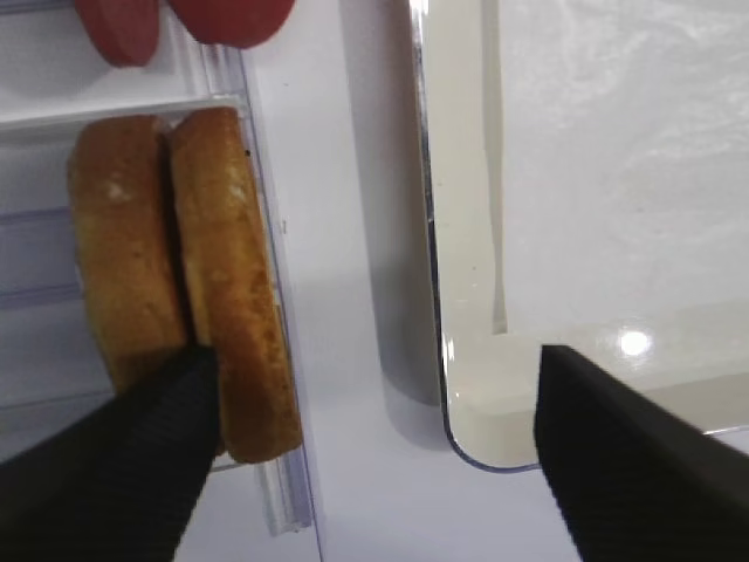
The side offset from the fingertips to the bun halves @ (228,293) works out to 3.2 cm to the left.
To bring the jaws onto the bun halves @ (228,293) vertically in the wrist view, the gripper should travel 1.8 cm up.
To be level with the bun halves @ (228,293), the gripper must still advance 0.8 cm.
